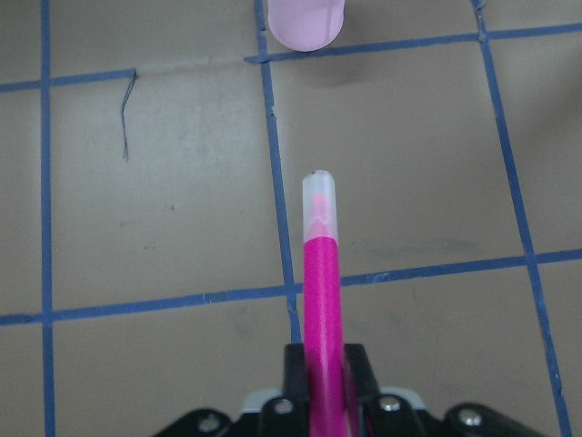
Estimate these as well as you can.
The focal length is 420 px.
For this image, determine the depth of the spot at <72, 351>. 41.5 centimetres
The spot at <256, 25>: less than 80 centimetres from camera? yes
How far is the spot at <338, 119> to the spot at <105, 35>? 27.6 centimetres
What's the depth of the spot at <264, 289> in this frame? 41.9 centimetres
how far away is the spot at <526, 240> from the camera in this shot 41.9 centimetres
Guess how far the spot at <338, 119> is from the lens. 44.6 centimetres
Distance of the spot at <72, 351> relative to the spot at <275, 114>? 31.4 centimetres
